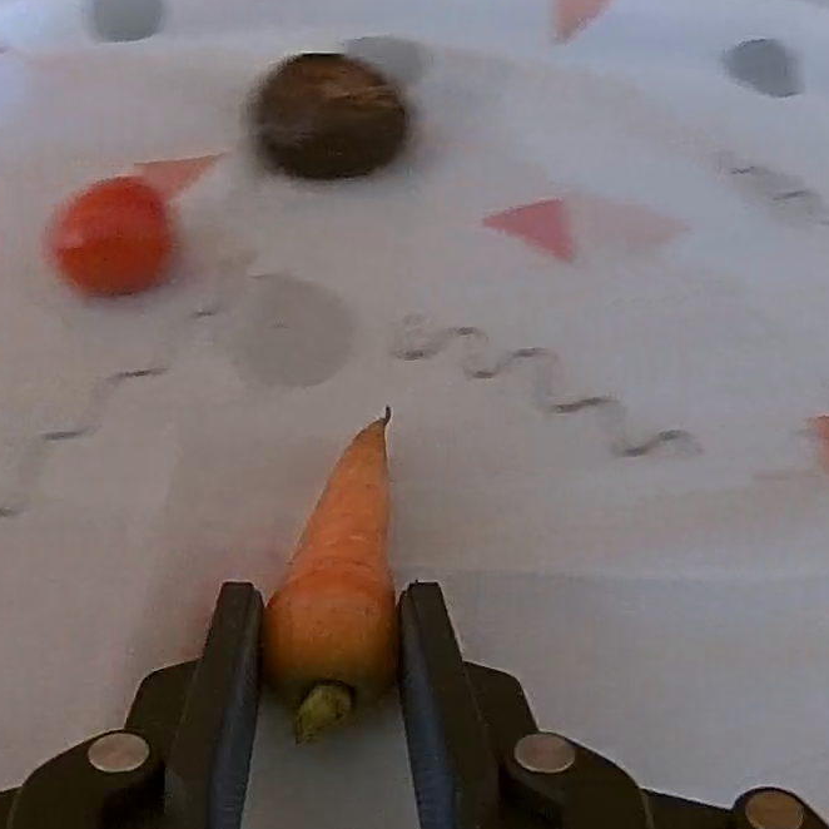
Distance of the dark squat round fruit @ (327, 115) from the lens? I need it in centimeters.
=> 19.2 cm.
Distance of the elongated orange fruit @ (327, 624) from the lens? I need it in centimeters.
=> 11.1 cm.
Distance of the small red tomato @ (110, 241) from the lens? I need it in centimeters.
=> 16.8 cm.
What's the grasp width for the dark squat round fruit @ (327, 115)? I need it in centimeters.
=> Looks like 4.3 cm.
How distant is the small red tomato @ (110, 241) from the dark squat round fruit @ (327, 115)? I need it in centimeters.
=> Looks like 6.7 cm.
